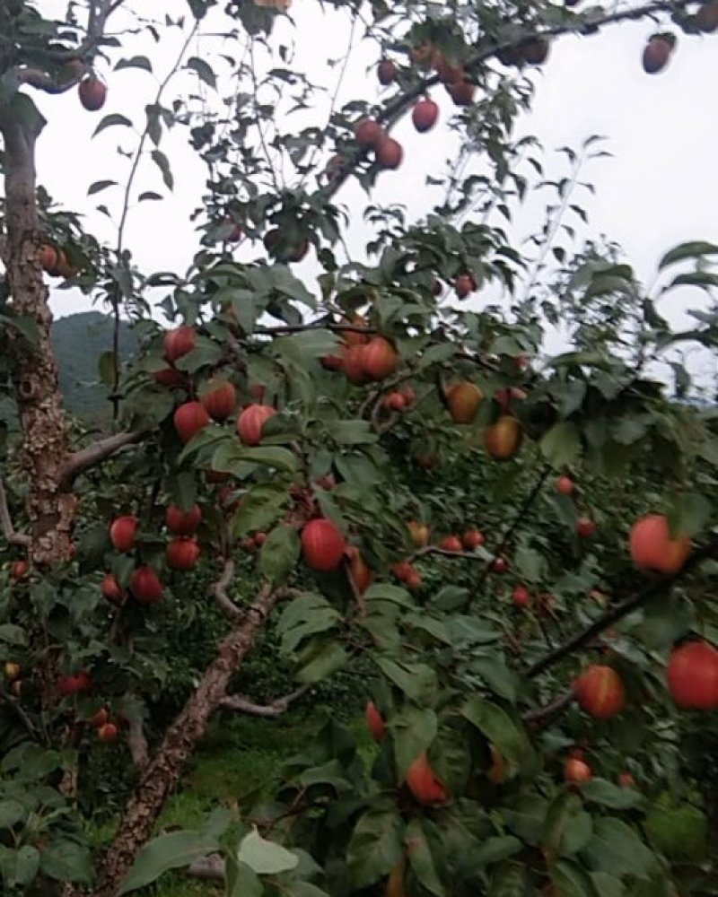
Operator: How far off is the ripe red pear near (657, 545) from the drooping branch near (179, 744)?
Robot: 130 cm
Operator: Check whether the distance from the camera to the ripe red pear near (657, 545) is below 90 cm. Reply YES or NO.
Robot: NO
Operator: Estimate the camera's range to the thick branch near (263, 709).
Robot: 323 cm
Operator: Identify the one closer to the camera: the drooping branch near (179, 744) or the green leaf near (618, 849).
Robot: The green leaf
Operator: Need the closer of the point at (706, 646) and the point at (20, 183) to the camera.
Robot: The point at (706, 646)
Operator: Tell me how far into the scene the point at (143, 504) sits, measured from the camera.
Robot: 285 cm
